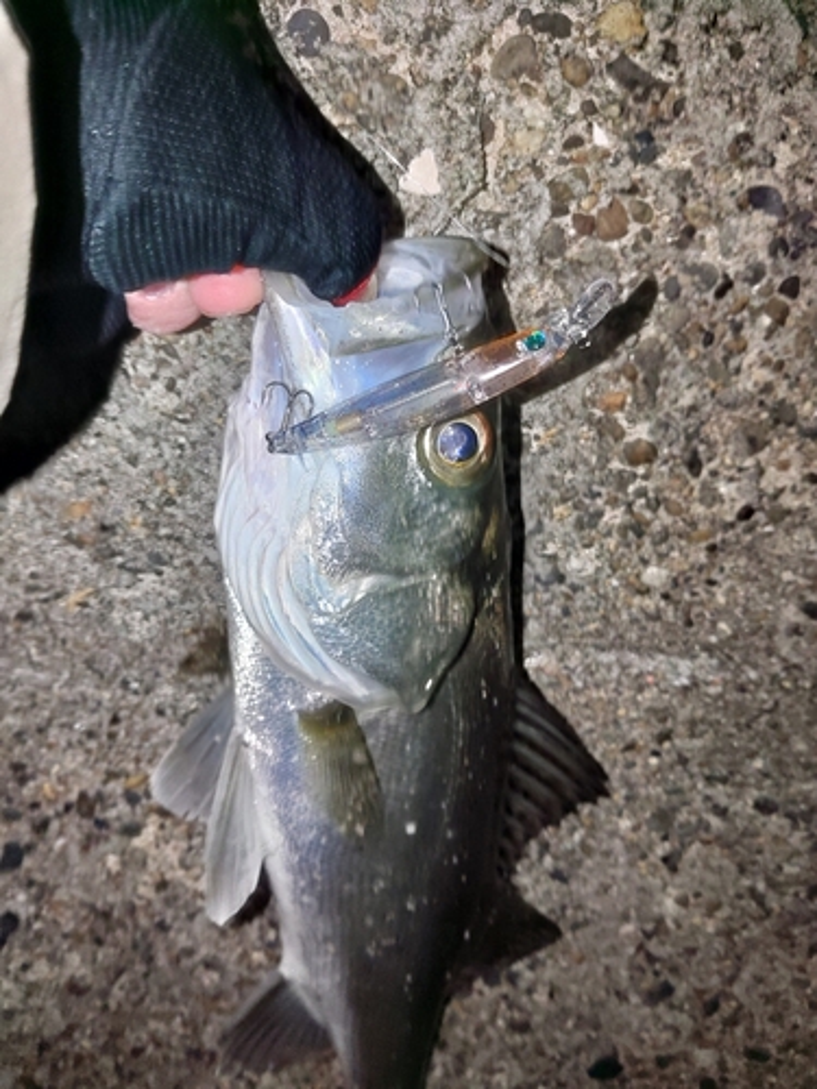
What is the longest measurement of the minnow lure at (449, 380)?
A. 23.2 cm B. 14.8 cm C. 36.2 cm D. 9.5 cm
D
